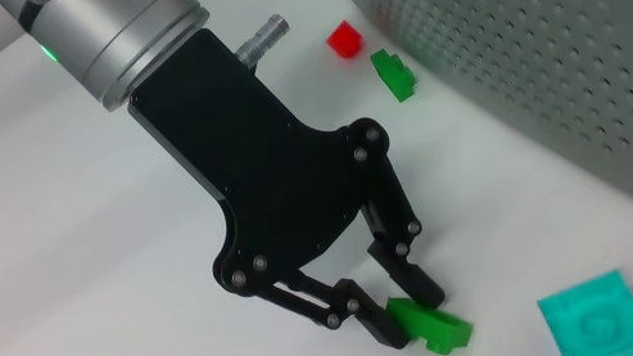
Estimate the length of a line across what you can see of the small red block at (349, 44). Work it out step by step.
Actual size ≈ 2.0 cm
Edges: (334, 30), (358, 53)
Size in the image = √((358 − 334)² + (53 − 30)²) = 33 px
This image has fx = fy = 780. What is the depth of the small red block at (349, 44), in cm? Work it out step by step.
Depth = focal length × actual size ÷ size in the image = 780 × 2.0 ÷ 33 = 47.3 cm
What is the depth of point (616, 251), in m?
0.305
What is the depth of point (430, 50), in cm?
38.0
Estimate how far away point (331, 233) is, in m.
0.291
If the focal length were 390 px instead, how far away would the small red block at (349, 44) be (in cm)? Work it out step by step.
Depth = focal length × actual size ÷ size in the image = 390 × 2.0 ÷ 33 = 23.6 cm
